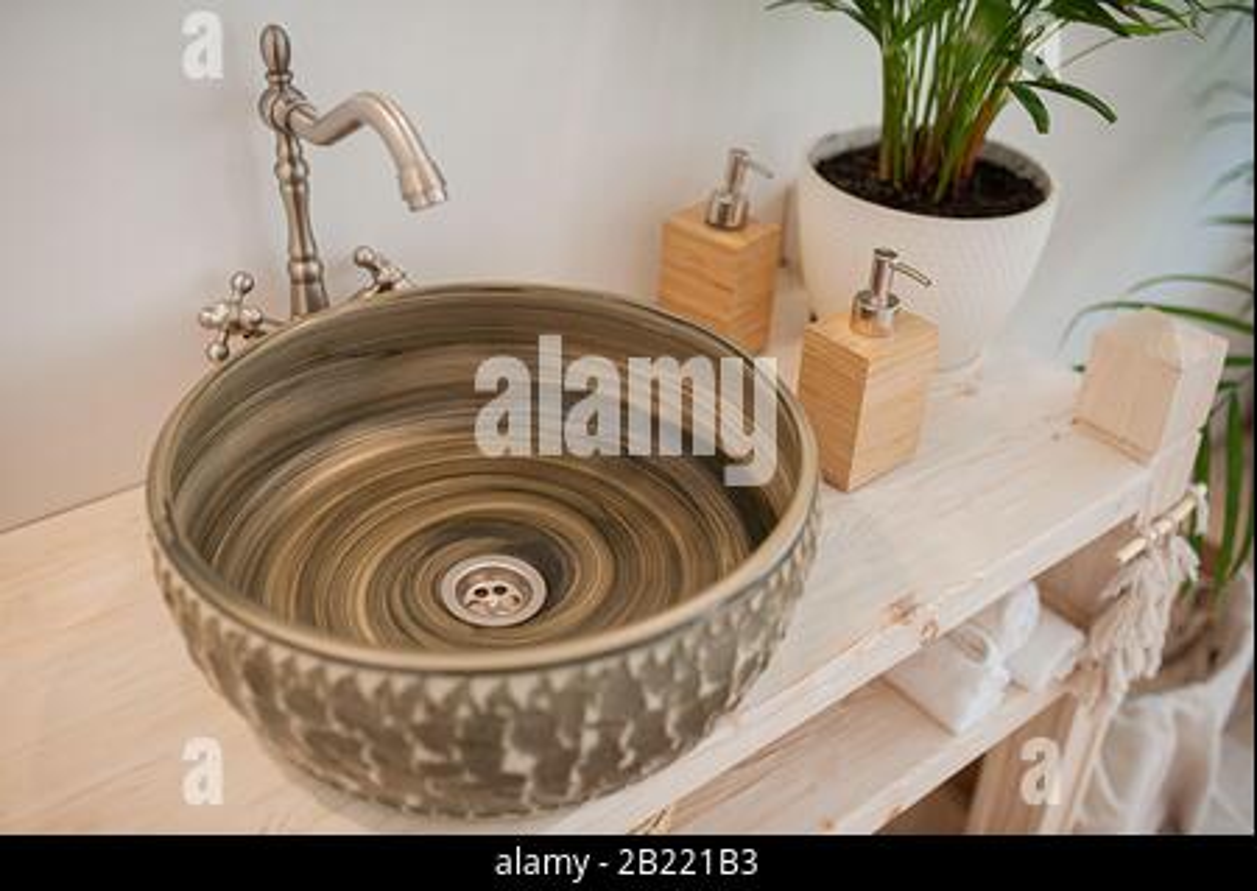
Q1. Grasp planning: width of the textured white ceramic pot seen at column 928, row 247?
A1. 0.17 m

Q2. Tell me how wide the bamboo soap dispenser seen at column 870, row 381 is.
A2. 0.08 m

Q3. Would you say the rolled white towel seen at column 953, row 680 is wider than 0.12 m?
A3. no

